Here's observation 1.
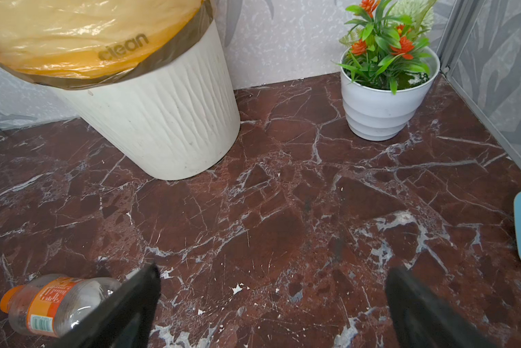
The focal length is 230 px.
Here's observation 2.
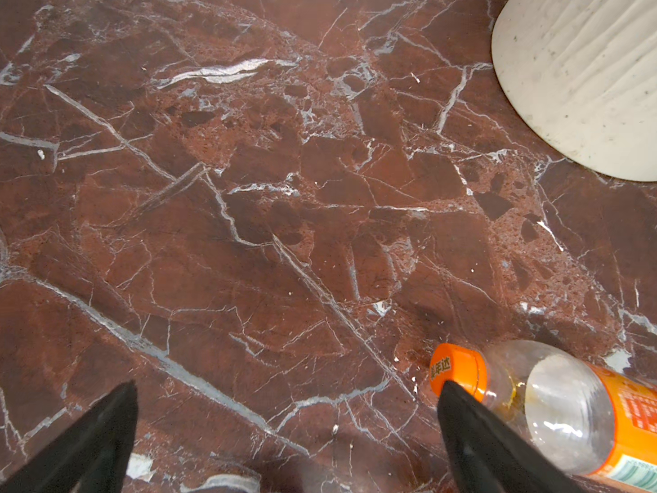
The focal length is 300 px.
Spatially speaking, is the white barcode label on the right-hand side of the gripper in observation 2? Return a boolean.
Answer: true
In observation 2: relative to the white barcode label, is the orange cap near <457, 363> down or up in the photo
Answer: up
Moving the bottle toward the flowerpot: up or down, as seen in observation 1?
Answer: up
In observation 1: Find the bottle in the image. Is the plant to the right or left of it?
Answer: right
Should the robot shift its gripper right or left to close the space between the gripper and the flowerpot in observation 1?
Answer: right
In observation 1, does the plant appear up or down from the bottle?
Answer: up
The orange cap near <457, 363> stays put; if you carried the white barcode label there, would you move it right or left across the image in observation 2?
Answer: left
